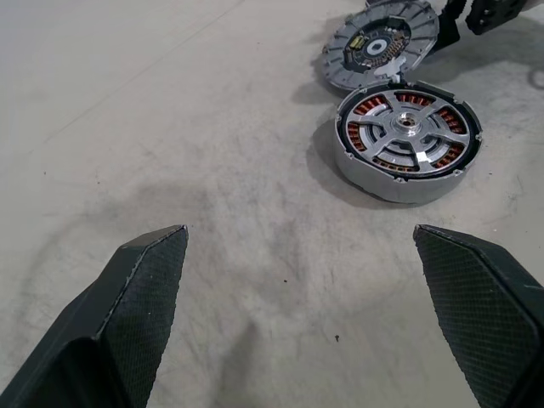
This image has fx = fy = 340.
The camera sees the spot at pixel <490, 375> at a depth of 6.8 centimeters.
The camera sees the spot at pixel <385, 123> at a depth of 21.1 centimeters.
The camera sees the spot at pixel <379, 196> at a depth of 21.5 centimeters.
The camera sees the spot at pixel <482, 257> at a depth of 7.3 centimeters.
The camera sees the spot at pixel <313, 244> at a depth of 20.1 centimeters.
